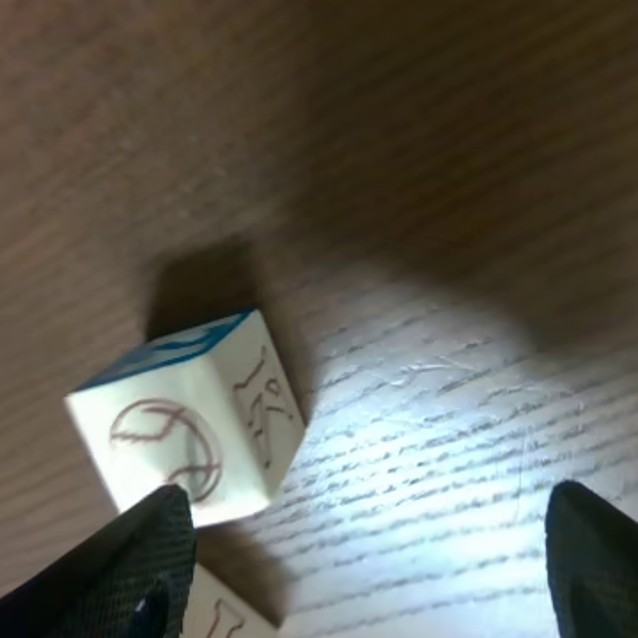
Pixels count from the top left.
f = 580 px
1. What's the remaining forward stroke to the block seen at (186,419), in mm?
approx. 10mm
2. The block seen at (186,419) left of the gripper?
yes
